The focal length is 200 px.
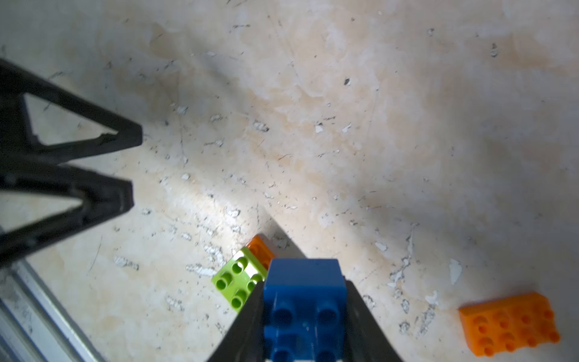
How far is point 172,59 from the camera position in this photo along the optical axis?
0.192m

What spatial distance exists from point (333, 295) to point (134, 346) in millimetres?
240

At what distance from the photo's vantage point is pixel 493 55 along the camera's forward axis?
166 millimetres

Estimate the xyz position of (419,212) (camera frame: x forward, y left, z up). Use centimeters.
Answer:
(17.2, -10.3, -2.8)

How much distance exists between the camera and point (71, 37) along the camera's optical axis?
202mm

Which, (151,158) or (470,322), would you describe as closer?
(470,322)

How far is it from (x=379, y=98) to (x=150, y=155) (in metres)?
0.217

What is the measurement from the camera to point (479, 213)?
168 mm

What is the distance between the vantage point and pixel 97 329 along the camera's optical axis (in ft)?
0.658

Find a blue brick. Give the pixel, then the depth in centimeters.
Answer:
(305, 313), 7.3 centimeters

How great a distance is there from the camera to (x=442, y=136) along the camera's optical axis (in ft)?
0.557

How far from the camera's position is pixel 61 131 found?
0.202m

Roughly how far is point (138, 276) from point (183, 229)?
0.064 metres

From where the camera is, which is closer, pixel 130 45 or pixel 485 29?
pixel 485 29

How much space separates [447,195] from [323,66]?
148 millimetres

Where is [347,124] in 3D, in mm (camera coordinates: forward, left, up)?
(177, -44, 42)

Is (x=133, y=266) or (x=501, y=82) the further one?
(x=133, y=266)

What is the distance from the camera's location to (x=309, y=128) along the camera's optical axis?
180 millimetres
